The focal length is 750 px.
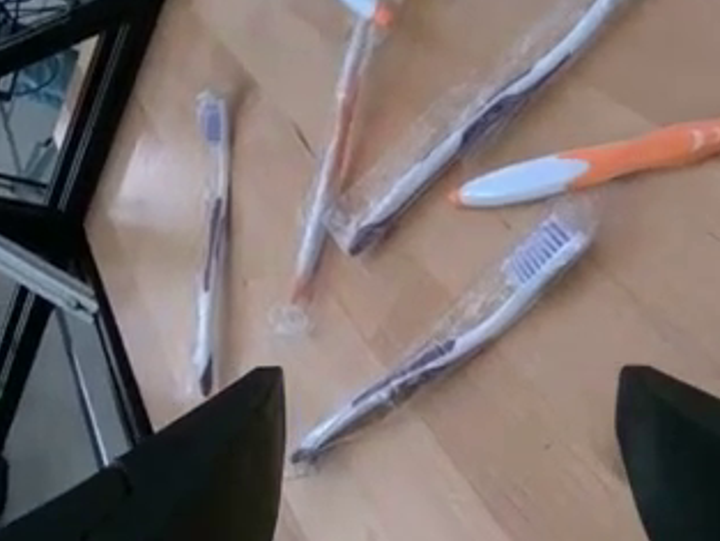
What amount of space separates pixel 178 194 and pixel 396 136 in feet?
0.774

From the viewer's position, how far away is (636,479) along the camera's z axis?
3.88 inches

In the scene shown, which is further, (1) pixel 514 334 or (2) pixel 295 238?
(2) pixel 295 238

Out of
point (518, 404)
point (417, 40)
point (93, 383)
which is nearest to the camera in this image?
point (518, 404)

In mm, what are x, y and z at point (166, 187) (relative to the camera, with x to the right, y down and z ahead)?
(-139, -60, 546)

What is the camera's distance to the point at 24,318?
0.737 m

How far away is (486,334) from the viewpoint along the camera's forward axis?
0.886 feet

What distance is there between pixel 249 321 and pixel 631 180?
24.3 cm

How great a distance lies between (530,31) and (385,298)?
0.409ft

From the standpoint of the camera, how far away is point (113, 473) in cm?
7.2

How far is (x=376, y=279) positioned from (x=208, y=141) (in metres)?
0.206

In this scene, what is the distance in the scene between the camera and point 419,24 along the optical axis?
33.8 cm

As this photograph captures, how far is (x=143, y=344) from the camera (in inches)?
21.22

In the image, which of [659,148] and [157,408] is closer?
[659,148]

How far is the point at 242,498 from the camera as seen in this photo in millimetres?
84

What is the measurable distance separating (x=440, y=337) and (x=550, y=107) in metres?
0.096

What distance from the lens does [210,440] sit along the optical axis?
0.260 ft

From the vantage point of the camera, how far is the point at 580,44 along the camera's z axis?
259 millimetres

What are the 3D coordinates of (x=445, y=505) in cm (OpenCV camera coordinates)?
(3.2, 8.8, 27.9)

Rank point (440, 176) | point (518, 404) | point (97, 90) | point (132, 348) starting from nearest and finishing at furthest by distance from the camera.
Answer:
point (518, 404) < point (440, 176) < point (132, 348) < point (97, 90)

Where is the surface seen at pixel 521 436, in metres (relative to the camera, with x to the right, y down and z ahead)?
(0.056, 0.057, 0.255)

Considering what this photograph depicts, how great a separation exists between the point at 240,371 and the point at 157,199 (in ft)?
0.634

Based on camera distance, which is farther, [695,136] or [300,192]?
[300,192]
